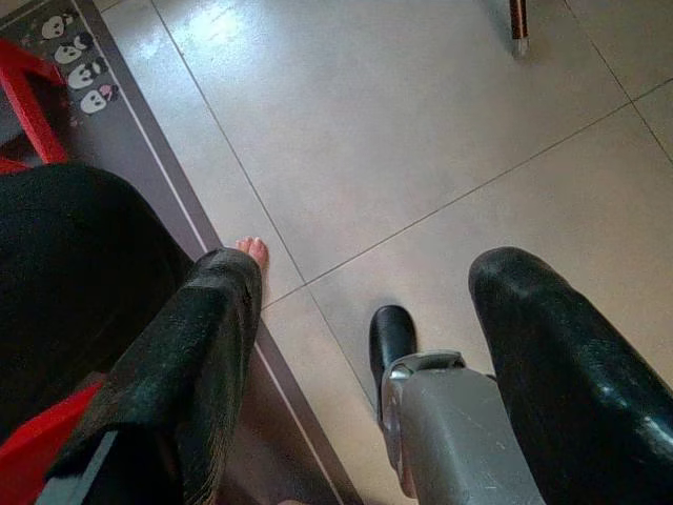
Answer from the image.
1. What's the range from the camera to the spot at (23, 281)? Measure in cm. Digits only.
21
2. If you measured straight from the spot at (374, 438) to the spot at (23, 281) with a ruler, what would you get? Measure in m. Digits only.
0.54
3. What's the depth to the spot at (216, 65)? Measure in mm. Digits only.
699
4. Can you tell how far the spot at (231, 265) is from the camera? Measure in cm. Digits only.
9
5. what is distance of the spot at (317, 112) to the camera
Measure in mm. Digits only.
678
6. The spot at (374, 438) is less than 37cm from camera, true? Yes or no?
no
